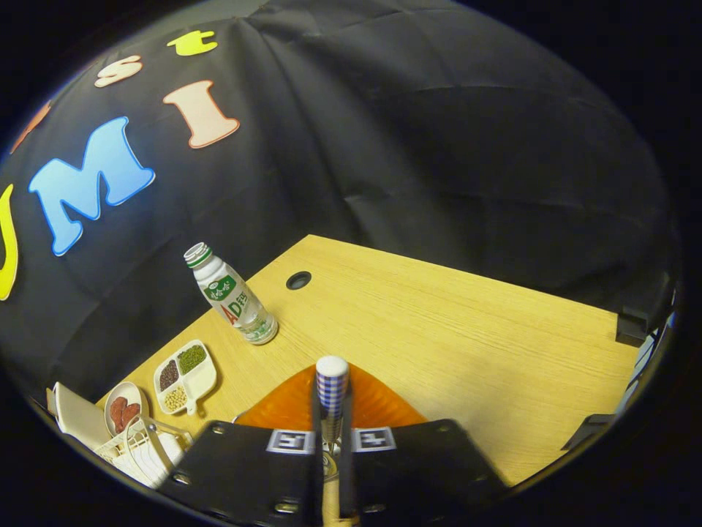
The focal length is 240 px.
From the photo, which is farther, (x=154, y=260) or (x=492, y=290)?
(x=154, y=260)

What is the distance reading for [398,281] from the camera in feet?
1.374

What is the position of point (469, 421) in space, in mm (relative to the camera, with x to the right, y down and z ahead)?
(127, 182, 170)

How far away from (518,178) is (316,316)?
596 millimetres

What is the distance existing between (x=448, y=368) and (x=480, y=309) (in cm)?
11.1

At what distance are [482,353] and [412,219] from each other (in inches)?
24.28

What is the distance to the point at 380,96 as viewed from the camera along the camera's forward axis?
0.541 metres

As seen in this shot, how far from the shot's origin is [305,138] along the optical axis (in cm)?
71.6

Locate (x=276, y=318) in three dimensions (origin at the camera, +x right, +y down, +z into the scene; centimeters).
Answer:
(-14.1, 12.0, 42.7)

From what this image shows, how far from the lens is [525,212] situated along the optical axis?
49.6 centimetres

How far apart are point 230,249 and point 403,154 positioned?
622mm

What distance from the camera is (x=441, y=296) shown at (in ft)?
1.152

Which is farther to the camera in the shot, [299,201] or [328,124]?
[299,201]

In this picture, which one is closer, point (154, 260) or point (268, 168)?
point (154, 260)

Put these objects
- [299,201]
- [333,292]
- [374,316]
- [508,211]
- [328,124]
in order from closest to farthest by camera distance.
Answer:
[374,316] → [333,292] → [508,211] → [328,124] → [299,201]

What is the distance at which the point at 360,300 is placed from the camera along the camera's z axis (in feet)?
1.333

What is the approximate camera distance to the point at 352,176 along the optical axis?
2.527 feet

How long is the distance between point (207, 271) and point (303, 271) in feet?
0.957

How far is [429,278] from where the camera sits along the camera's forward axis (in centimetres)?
39.6

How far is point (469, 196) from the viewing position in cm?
60.5

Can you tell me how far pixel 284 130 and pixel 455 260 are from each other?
0.782 meters

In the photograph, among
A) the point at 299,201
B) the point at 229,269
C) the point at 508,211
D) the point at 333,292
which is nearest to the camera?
the point at 229,269

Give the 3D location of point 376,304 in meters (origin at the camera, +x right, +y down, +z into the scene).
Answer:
(0.042, 0.076, 0.386)
